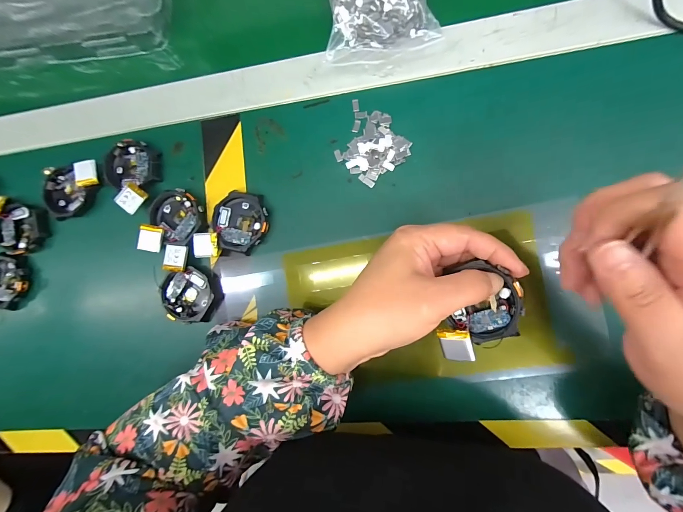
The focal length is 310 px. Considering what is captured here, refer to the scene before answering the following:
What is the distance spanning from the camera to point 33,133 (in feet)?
1.026

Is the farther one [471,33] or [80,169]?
[80,169]

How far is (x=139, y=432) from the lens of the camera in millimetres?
200

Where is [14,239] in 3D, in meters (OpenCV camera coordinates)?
(-0.339, -0.017, 0.325)

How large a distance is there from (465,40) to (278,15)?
1.135 feet

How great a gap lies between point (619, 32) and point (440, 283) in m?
0.259

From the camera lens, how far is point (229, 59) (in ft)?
1.424

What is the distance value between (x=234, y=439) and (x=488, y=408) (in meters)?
0.192

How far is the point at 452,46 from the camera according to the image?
264 millimetres

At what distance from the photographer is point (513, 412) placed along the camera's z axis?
249mm

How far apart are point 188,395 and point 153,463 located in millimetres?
43

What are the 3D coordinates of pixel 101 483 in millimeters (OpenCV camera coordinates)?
(-139, 132, 181)

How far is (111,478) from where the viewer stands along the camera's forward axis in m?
0.185

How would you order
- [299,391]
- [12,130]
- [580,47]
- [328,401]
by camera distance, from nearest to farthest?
[299,391] < [328,401] < [580,47] < [12,130]

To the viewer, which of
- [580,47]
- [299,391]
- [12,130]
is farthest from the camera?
[12,130]

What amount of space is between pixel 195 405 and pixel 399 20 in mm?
330

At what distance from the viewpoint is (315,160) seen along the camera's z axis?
0.909 feet

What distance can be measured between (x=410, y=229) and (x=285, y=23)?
18.52 inches

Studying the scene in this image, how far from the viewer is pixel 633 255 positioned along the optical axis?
13.4cm

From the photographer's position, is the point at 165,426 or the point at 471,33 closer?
the point at 165,426

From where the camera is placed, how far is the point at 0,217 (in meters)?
0.323

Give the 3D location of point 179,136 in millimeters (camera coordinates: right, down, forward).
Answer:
(-156, -116, 301)

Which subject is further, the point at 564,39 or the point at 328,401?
the point at 564,39
